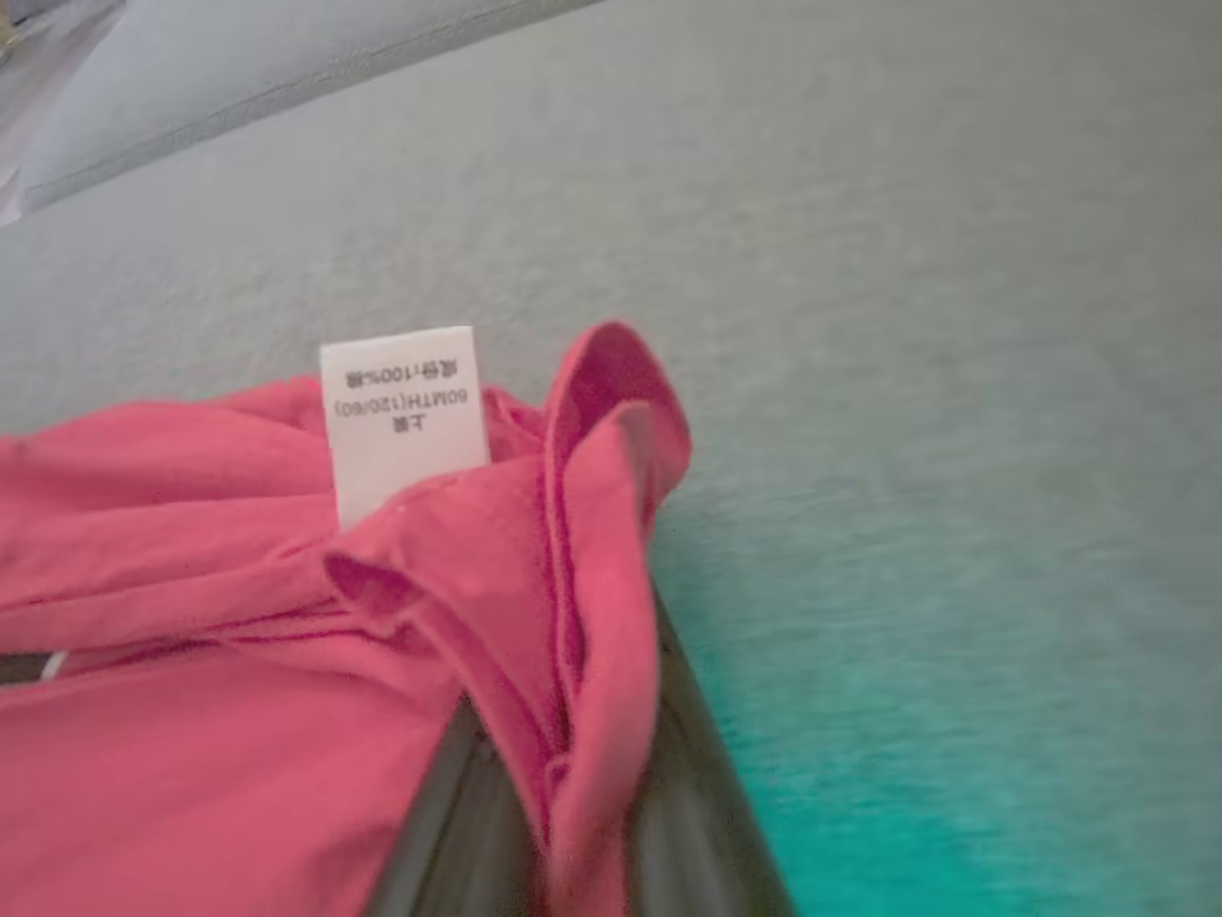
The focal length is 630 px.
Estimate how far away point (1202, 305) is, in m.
0.121
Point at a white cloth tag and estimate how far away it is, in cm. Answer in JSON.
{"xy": [405, 422], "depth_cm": 10.6}
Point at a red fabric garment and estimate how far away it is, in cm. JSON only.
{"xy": [78, 713], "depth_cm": 12.0}
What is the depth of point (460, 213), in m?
0.190
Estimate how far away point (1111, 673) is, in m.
0.095
